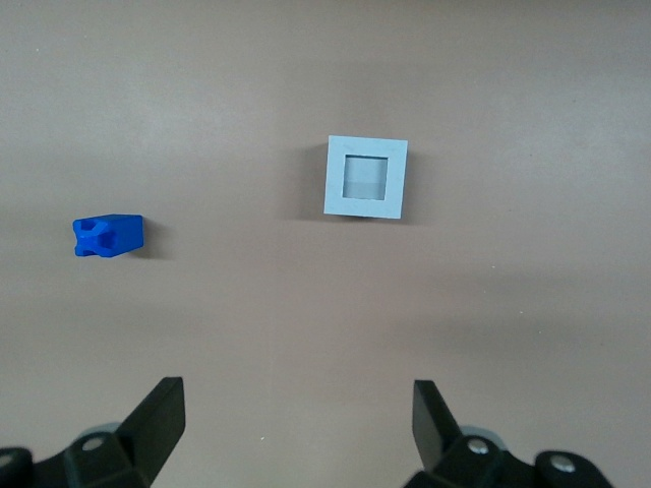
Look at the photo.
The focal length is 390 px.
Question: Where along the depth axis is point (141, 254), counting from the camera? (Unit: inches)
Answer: The depth is 22.0 inches.

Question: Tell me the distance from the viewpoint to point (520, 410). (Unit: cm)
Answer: Point (520, 410) sits about 58.3 centimeters away.

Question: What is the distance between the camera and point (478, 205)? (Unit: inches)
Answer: Roughly 21.1 inches.

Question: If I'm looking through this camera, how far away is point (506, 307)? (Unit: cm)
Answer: It's 55.7 centimeters away.

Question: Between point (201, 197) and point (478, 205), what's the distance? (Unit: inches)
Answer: Roughly 15.0 inches.

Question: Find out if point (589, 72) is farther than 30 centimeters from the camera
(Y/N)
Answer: Y

